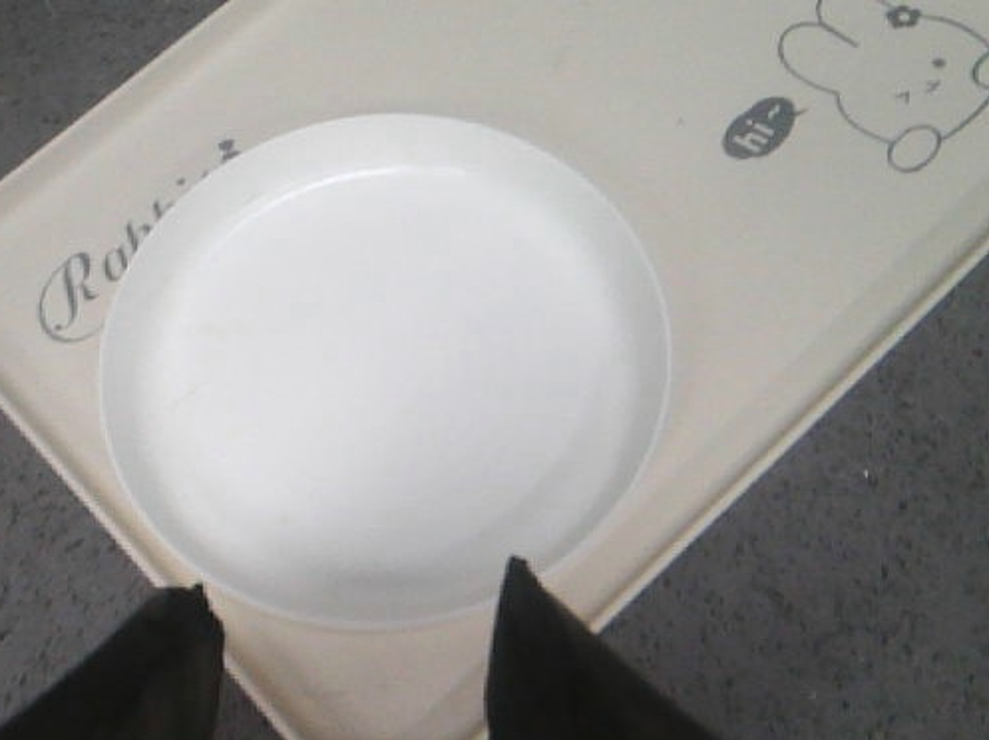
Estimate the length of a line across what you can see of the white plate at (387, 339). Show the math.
True size ≈ 18.0 cm
Edges: (138, 507), (627, 228)
Size in pixels = √((627 - 138)² + (507 - 228)²) = 563 px
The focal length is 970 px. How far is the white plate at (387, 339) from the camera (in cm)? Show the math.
Depth = focal length · true size / size in pixels = 970 · 18.0 / 563 = 31.0 cm
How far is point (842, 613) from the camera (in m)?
0.285
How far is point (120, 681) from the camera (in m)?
0.092
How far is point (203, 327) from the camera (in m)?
0.340
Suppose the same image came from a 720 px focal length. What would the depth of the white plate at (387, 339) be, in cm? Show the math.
Depth = focal length · true size / size in pixels = 720 · 18.0 / 563 = 23.0 cm
